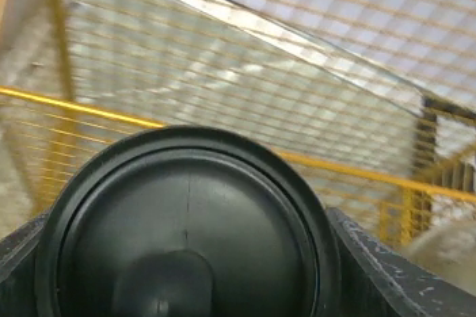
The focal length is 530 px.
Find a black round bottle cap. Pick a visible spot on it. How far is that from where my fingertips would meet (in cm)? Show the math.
Where the fingertips would meet: at (204, 217), depth ≈ 14.9 cm
Black round bottle cap: at (187, 278), depth ≈ 10.0 cm
Ahead = object depth − fingertip depth = 10.0 − 14.9 = -4.9 cm
Right of the fingertips ≈ -0.1 cm
Down from the fingertips ≈ 0.6 cm
Distance = √(ahead² + right² + down²) = √((-4.9)² + (-0.1)² + 0.6²) = 4.9 cm
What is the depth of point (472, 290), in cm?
17.2
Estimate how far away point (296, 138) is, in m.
0.43
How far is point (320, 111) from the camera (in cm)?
44.5
